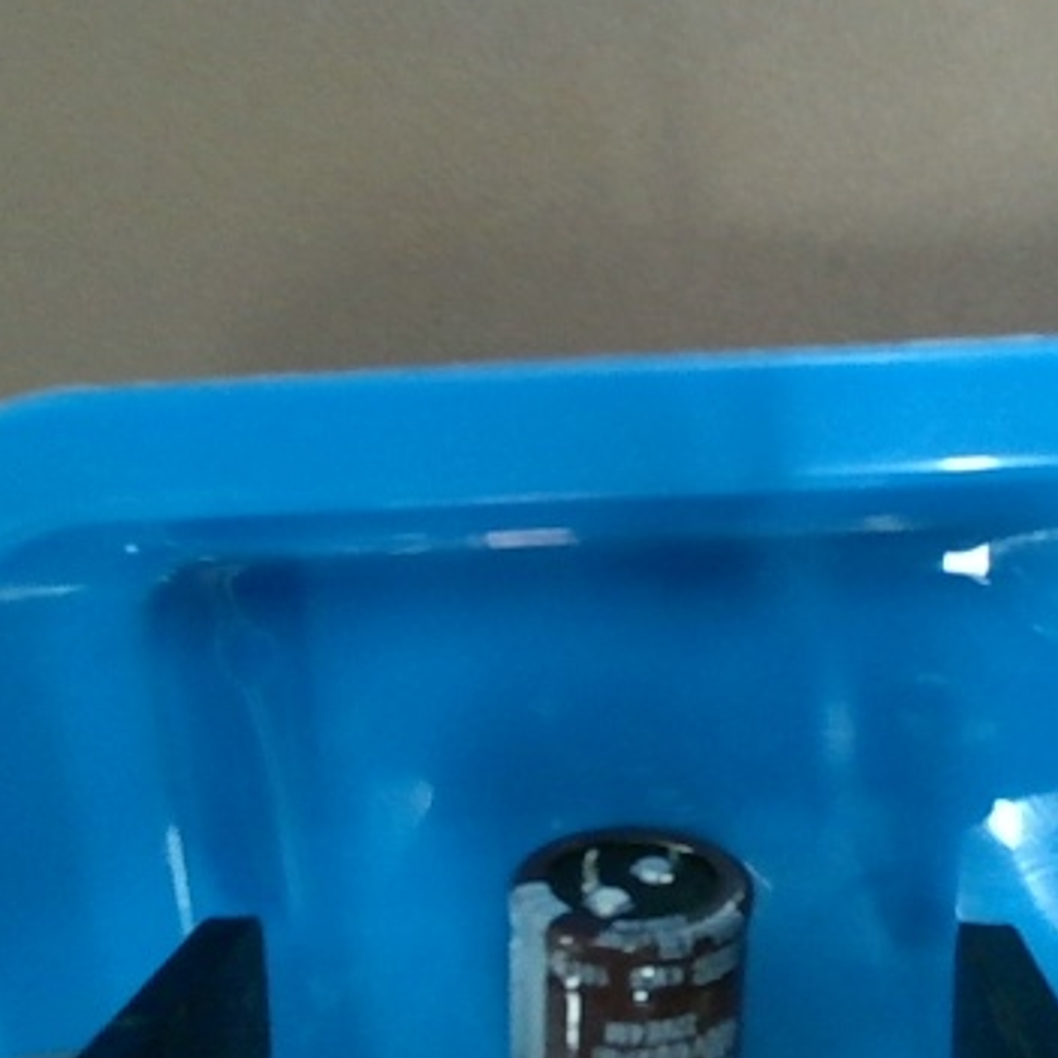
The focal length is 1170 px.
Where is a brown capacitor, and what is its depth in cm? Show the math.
Pixel: (628, 1038)
Edge pixels: (510, 1040), (738, 1050)
Size in pixels = √((738 - 510)² + (1050 - 1040)²) = 228 px
Real size ≈ 2.8 cm
Depth = focal length × real size / size in pixels = 1170 × 2.8 / 228 = 14.4 cm
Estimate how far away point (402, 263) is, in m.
0.148
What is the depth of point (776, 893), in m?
0.161
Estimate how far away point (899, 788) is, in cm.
15.7
